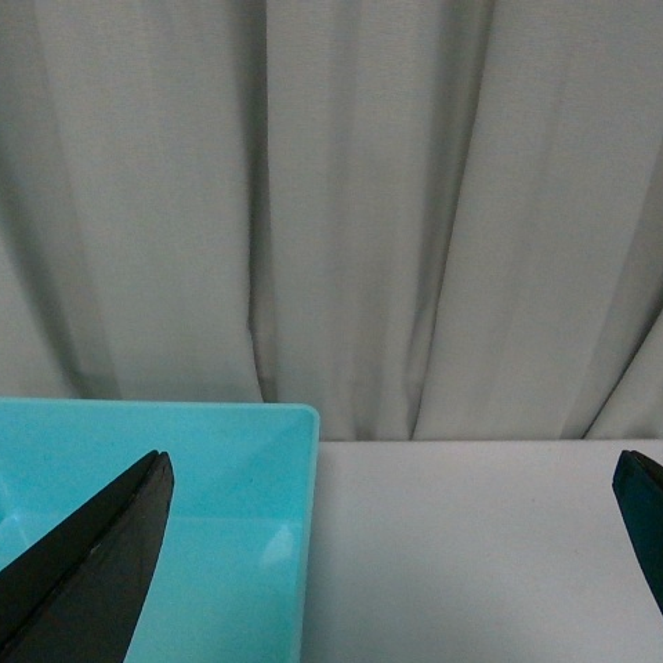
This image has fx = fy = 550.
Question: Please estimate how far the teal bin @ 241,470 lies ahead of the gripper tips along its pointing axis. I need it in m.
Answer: approximately 0.206 metres

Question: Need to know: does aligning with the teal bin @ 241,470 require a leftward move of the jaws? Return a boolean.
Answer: true

